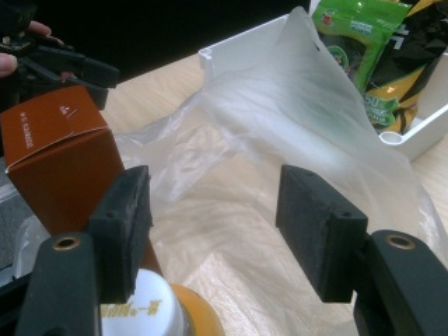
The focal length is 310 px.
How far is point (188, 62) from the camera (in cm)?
59.9
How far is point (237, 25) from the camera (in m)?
1.511
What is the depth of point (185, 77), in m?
0.555
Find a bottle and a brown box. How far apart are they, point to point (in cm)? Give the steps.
Bottle: pixel (146, 308), depth ~ 9.8 cm
Brown box: pixel (62, 161), depth ~ 13.7 cm
Difference in the image plane ~ 6.4 cm
Depth difference = 13.7 - 9.8 = 3.9 cm
Straight-line distance = sqrt(difference in the image plane**2 + depth difference**2) = sqrt(6.4**2 + 3.9**2) = 7.5 cm
